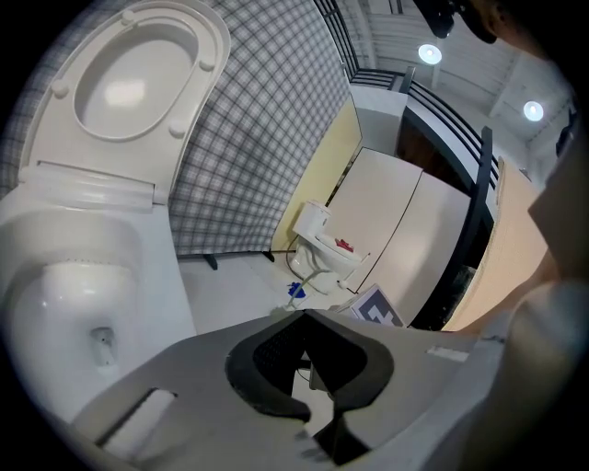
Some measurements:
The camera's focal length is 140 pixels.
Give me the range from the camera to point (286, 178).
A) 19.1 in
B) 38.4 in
B
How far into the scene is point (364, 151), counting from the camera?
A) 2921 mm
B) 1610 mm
B
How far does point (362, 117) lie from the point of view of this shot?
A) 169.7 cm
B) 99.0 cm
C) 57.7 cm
A
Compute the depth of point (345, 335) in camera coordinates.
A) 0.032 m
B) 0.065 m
B
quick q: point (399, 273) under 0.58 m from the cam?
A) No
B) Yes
A
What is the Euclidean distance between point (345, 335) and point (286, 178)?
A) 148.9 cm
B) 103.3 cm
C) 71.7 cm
B
